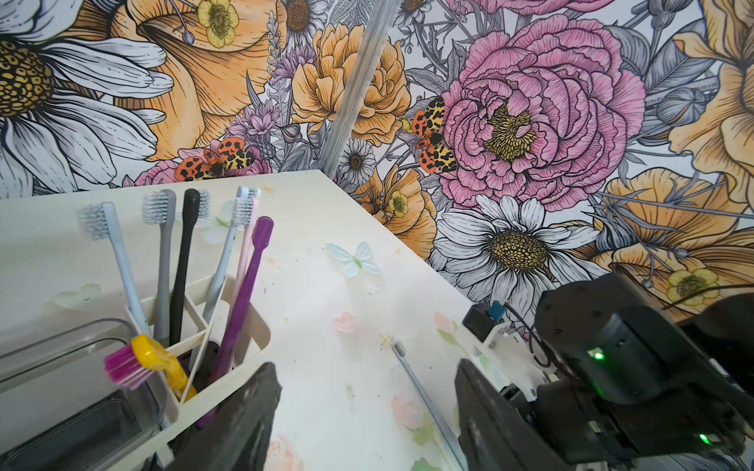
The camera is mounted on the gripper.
L/R offset to the purple handle seen at x=263, y=229 from the tips?
(a) 8.4 cm to the right
(b) 8.4 cm to the left

b

How much do I need to move up or down, in my own frame, to center the gripper on the toothbrush seen at x=158, y=208?
(a) 2.4 cm down
(b) 2.4 cm up

b

camera to the toothbrush seen at x=158, y=208 distance pls
(a) 29.8 cm
(b) 16.5 cm
(c) 9.1 cm

b

Is the toothbrush seen at x=158, y=208 further left than the gripper is?
(a) Yes
(b) No

a

find the forward offset of the purple handle seen at x=263, y=229 from the fingertips along the tool axis
(a) 7.1 cm
(b) 12.6 cm

b

